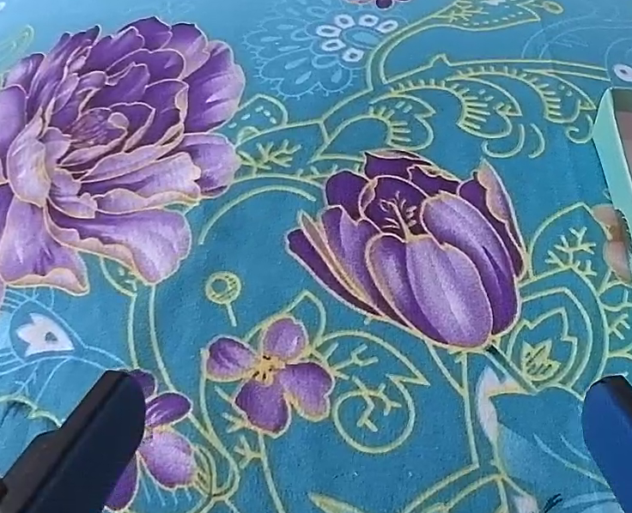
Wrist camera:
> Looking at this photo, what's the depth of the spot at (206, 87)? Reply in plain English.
The z-distance from the camera to the spot at (206, 87) is 10.2 in.
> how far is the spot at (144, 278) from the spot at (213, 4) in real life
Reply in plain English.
The distance from the spot at (213, 4) to the spot at (144, 278) is 7.7 in.
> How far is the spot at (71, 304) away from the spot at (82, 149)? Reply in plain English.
As the crow flies, the spot at (71, 304) to the spot at (82, 149) is 3.5 in.
